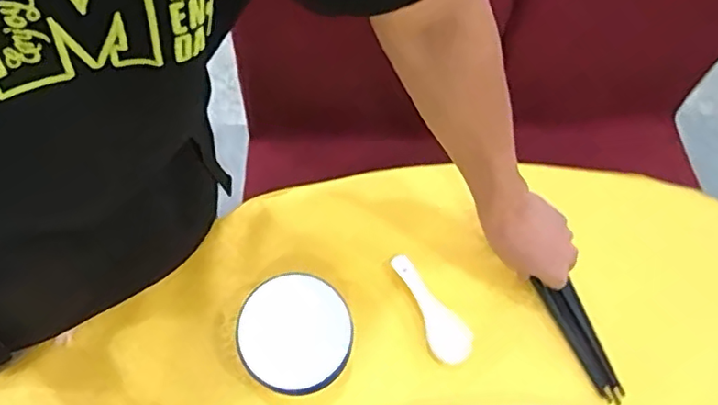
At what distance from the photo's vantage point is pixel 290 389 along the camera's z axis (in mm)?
568

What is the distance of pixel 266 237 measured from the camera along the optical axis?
2.309ft

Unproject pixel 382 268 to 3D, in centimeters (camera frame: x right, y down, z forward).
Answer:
(2.9, 8.0, 70.3)

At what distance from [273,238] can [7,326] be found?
0.292 meters

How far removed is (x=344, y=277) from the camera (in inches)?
27.42

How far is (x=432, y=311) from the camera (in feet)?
2.163

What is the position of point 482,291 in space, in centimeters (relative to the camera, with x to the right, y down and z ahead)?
(14.9, 10.7, 70.0)

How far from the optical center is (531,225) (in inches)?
23.65

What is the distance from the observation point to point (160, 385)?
635 millimetres

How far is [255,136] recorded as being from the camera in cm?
115.1

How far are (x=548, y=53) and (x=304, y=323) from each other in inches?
32.95

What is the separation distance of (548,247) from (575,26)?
0.673 meters

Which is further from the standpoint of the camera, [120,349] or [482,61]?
[120,349]

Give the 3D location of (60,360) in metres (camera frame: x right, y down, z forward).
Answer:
(-0.329, 0.174, 0.632)

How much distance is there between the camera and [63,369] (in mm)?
630

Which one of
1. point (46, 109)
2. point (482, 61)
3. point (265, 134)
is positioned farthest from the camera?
point (265, 134)

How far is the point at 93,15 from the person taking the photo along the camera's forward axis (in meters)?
0.232

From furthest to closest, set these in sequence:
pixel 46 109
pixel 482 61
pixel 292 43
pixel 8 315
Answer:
pixel 292 43, pixel 8 315, pixel 482 61, pixel 46 109

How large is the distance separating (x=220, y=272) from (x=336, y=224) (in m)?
0.152

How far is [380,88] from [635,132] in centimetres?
50.9

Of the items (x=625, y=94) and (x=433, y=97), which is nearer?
(x=433, y=97)

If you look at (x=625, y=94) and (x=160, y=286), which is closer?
(x=160, y=286)

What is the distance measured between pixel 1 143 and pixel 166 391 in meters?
0.381
